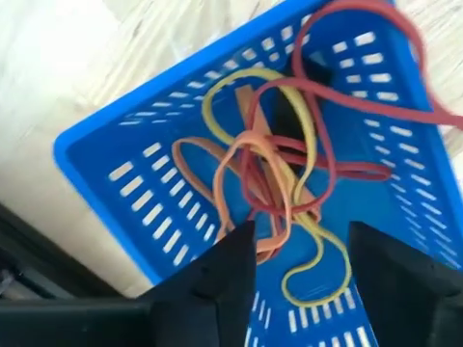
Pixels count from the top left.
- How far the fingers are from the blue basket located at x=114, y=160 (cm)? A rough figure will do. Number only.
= 7
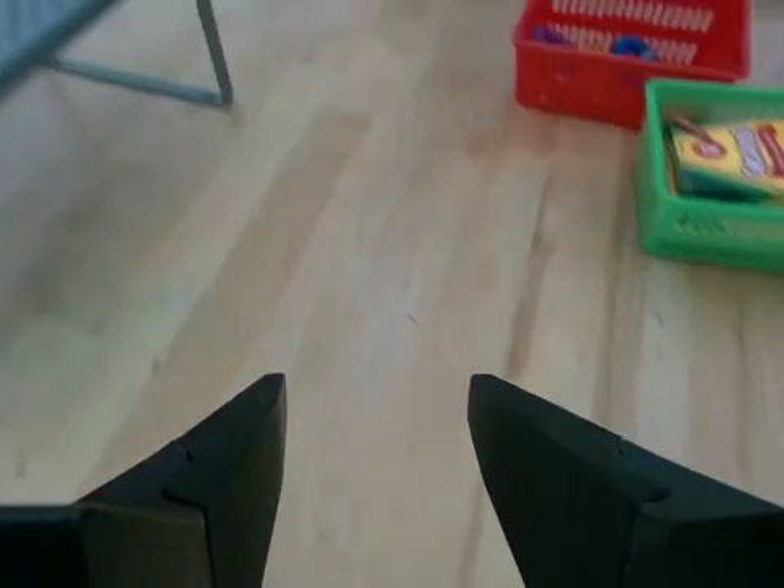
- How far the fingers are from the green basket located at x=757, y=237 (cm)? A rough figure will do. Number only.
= 31
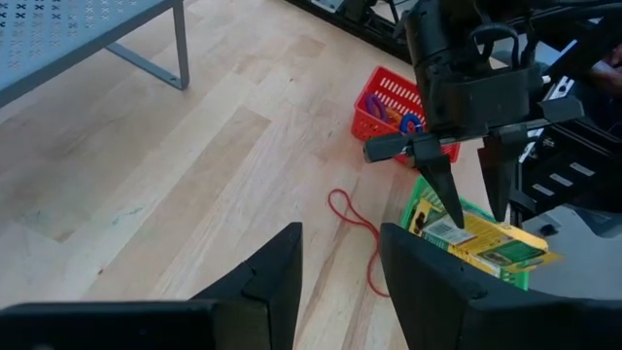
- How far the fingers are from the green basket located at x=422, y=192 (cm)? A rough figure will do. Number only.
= 30
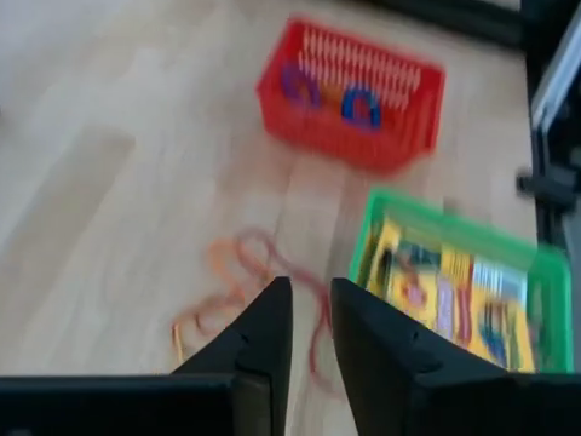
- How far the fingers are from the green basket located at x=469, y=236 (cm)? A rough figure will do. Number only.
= 22
